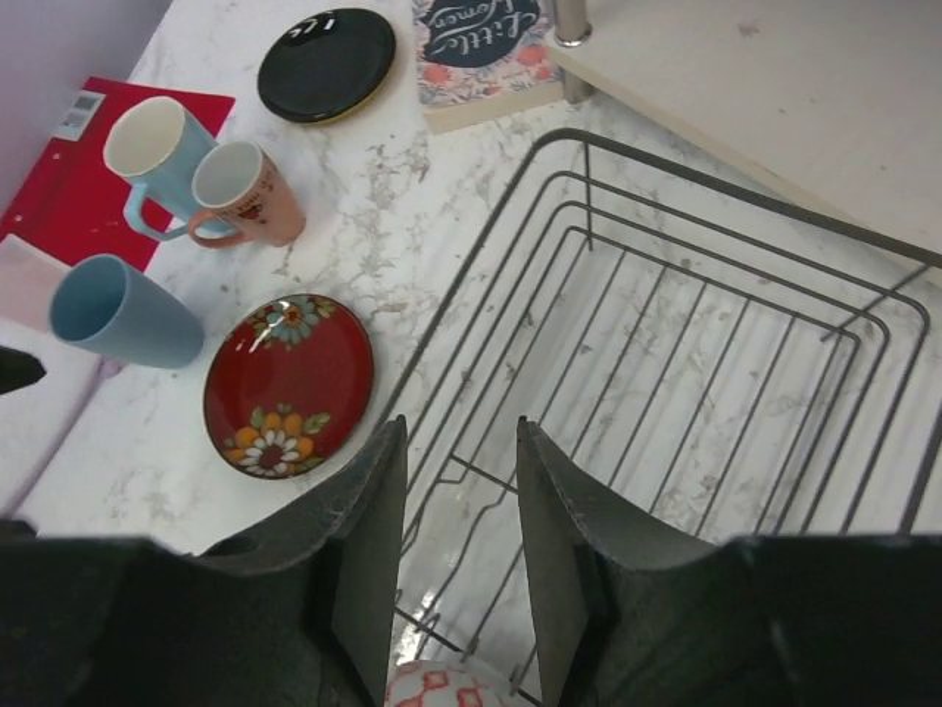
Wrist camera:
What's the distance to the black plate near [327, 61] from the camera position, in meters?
From the lens, the black plate near [327, 61] is about 0.596 m away.

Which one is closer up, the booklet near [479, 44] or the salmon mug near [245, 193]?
Of the booklet near [479, 44] and the salmon mug near [245, 193], nearest the camera position is the salmon mug.

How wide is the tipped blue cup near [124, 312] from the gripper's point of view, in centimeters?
The tipped blue cup near [124, 312] has a width of 7.2 cm.

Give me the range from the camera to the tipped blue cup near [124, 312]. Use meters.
The tipped blue cup near [124, 312] is at a depth of 0.439 m.

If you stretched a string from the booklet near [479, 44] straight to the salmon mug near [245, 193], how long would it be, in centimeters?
From the booklet near [479, 44] to the salmon mug near [245, 193] it is 25.9 cm.

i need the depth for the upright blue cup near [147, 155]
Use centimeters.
The upright blue cup near [147, 155] appears at a camera distance of 49.0 cm.

